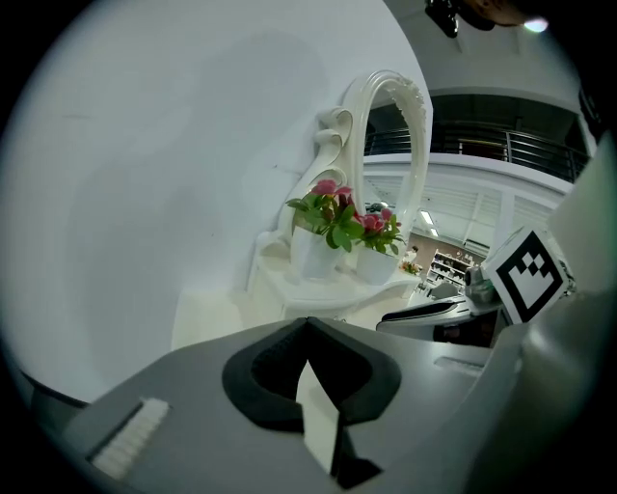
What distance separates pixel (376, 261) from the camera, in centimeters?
Approximately 26.3 centimeters.

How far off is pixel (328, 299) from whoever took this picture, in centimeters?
Approximately 17.3 centimeters.

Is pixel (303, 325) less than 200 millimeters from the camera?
Yes.

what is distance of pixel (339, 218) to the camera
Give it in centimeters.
Approximately 17.6 centimeters.

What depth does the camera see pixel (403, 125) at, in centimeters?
Approximately 220.1 centimeters.

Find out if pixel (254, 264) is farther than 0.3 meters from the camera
No.

